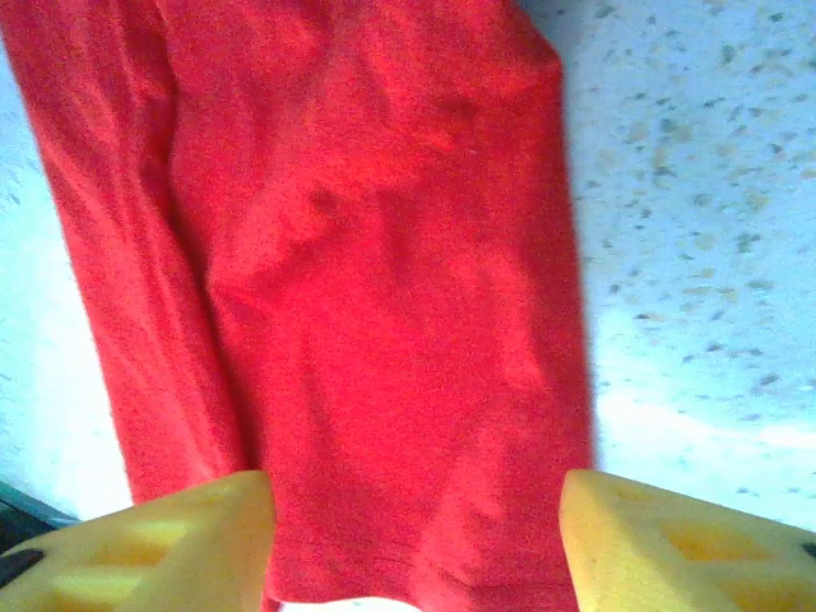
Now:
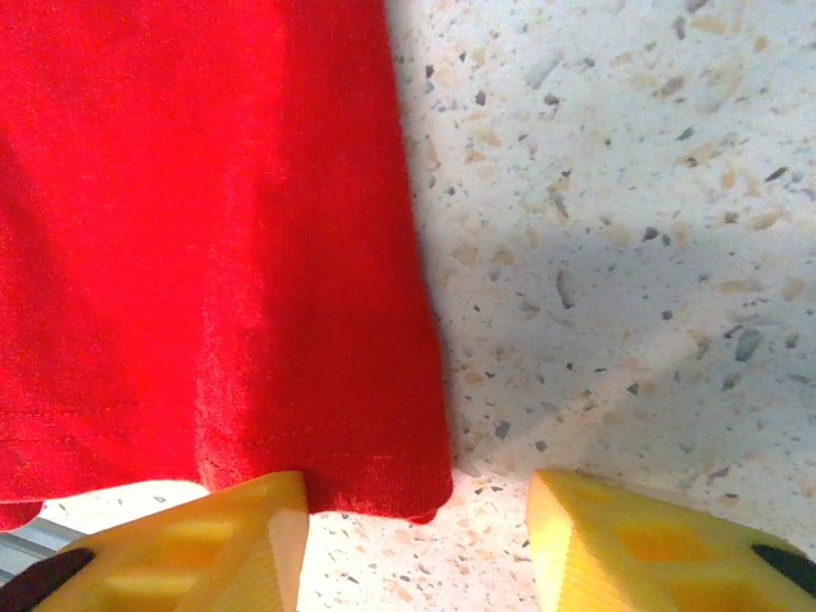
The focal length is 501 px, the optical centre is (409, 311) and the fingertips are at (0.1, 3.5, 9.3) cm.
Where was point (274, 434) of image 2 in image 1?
[498, 583]
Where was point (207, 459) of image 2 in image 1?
[433, 591]
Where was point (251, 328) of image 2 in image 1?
[482, 512]
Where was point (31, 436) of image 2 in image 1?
[305, 558]
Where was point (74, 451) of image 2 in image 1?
[331, 571]
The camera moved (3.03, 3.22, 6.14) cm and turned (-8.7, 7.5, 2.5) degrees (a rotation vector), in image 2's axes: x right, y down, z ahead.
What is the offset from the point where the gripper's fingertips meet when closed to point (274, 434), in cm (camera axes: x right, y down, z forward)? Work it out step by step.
Match in image 1: (498, 583)
Lens distortion: small
Without the rotation = (498, 583) rotated by (8.7, -7.5, -2.5) degrees = (437, 486)
Disparity in x = 437 - 274 = 163 px
Pixels from centre = 437 - 409 = 28 px
Depth = (focal length × move right - pixels from centre × move ahead) / disparity = (501 × 3.03 - 28 × 6.14) / 163 = (1518.03 - 171.92) / 163 = 1346.11 / 163 = 8.3 cm
Right of the camera = (x - centre x) × depth / focal length = (274 - 409) × 8.3 / 501 = -2.2 cm
Down from the camera = (y - centre y) × depth / focal length = (434 - 311) × 8.3 / 501 = 2.0 cm
From the fingertips = (right, down, depth) - fingertips = (-2.2, 2.0, 8.3) - (0.1, 3.5, 9.3) = (-2.3, -1.5, -1.0) cm
Between the fingers? maybe
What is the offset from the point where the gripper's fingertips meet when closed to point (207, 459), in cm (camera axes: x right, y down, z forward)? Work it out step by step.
Match in image 1: (433, 591)
Lens distortion: small
Without the rotation = (433, 591) rotated by (8.7, -7.5, -2.5) degrees = (378, 499)
Disparity in x = 378 - 207 = 171 px
Pixels from centre = 378 - 409 = -31 px
Depth = (focal length × move right - pixels from centre × move ahead) / disparity = (501 × 3.03 - (-31) × 6.14) / 171 = (1518.03 - (-190.34)) / 171 = 1708.37 / 171 = 10.0 cm
Right of the camera = (x - centre x) × depth / focal length = (207 - 409) × 10.0 / 501 = -4.0 cm
Down from the camera = (y - centre y) × depth / focal length = (459 - 311) × 10.0 / 501 = 3.0 cm
From the fingertips = (right, down, depth) - fingertips = (-4.0, 3.0, 10.0) - (0.1, 3.5, 9.3) = (-4.1, -0.5, 0.7) cm
Between the fingers? maybe
